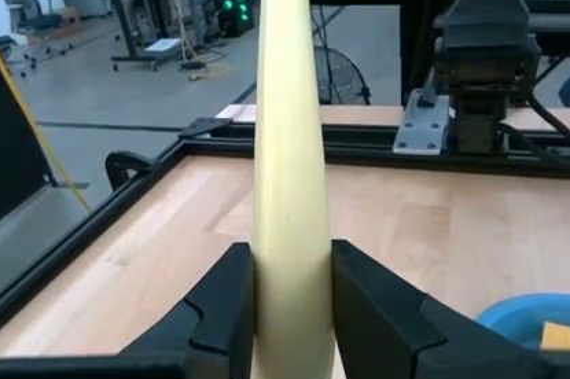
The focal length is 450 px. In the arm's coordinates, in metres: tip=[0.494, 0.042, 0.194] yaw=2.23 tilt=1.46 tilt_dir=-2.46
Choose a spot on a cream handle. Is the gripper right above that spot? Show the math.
Cream handle: pixel (285, 133)
Where the gripper would land: (284, 256)
Error right in the picture ≈ 0.004 m
Error up in the picture ≈ 0.015 m
Picture right, in the arm's axes = (cos(yaw), sin(yaw)) = (cos(2.23), sin(2.23)) = (-0.612, 0.790)
Picture up, in the arm's axes = (-sin(yaw), cos(yaw)) = (-0.790, -0.612)
Move = error right × picture right + error up × picture up = 0.004 × (-0.612, 0.790) + 0.015 × (-0.790, -0.612) = (-0.014, -0.006) m
Target = tip + move = (0.494, 0.042) + (-0.014, -0.006) = (0.480, 0.036) m
Distance to move = √((-0.014)² + (-0.006)²) = 0.015 m
Lined up (within 0.02 m)? 0.015 < 0.02, so yes
